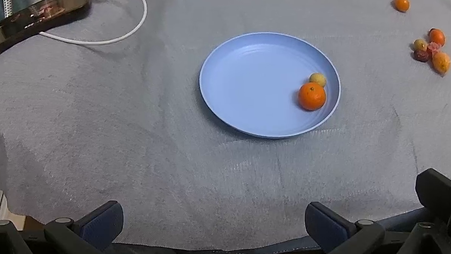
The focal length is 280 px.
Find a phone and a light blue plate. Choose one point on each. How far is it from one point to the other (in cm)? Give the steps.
Phone: pixel (68, 5), depth: about 28.6 cm
Light blue plate: pixel (252, 77), depth: about 40.9 cm
Gap across the image: about 24.9 cm
Depth gap = 40.9 - 28.6 = 12.3 cm
Distance = sqrt(gap across the image^2 + depth gap^2) = sqrt(24.9^2 + 12.3^2) = 27.8 cm
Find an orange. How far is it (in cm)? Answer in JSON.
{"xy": [311, 96], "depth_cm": 35.7}
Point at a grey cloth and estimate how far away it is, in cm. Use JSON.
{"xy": [68, 128], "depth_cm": 24.3}
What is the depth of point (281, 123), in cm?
36.4
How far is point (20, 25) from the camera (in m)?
0.277
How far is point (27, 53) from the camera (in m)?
0.263
